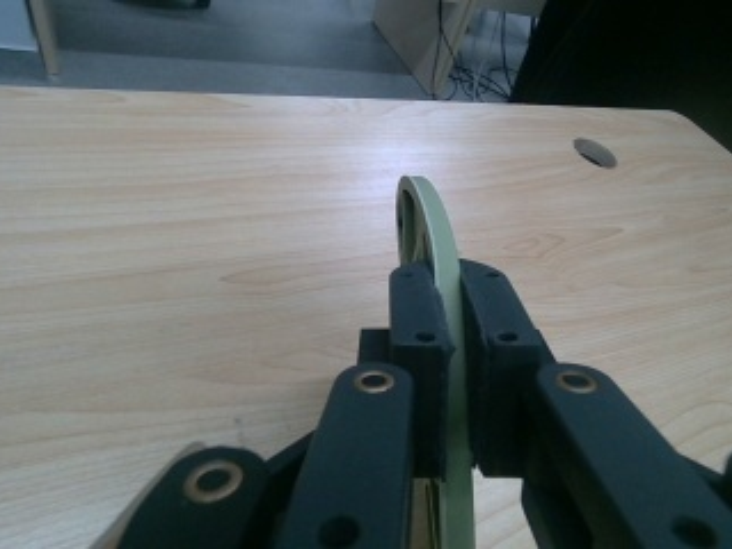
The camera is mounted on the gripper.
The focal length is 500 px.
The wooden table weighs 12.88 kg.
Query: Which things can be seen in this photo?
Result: A dark gripper, a light green object with a rounded edge, a wooden table with a round hole, some cables and a grey floor are in view.
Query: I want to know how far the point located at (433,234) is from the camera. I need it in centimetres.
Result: 11.7
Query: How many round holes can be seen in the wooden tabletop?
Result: There is one round hole in the tabletop.
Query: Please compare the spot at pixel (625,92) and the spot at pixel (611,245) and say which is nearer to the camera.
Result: spot at pixel (611,245)
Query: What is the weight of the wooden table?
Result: The wooden table weighs 12.88 kg.
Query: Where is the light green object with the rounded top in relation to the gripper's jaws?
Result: It is held between the gripper's two dark jaws.
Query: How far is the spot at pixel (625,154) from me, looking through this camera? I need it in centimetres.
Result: 50.7
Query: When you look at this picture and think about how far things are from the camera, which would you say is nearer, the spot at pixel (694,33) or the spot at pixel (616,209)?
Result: spot at pixel (616,209)
